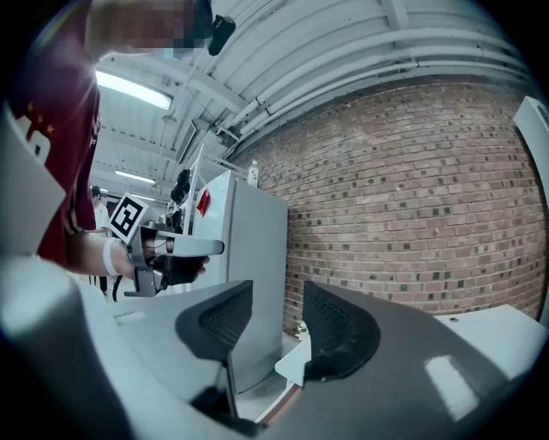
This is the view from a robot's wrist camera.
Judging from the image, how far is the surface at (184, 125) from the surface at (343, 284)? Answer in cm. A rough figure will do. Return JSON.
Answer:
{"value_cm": 293}
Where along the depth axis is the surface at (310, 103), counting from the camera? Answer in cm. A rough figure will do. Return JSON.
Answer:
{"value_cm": 110}
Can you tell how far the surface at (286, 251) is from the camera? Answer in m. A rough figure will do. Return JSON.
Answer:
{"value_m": 1.04}
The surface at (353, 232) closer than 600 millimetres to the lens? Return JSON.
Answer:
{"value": false}
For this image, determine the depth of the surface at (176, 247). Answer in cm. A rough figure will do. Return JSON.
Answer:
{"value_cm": 17}
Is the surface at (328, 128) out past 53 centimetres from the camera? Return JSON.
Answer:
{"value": true}
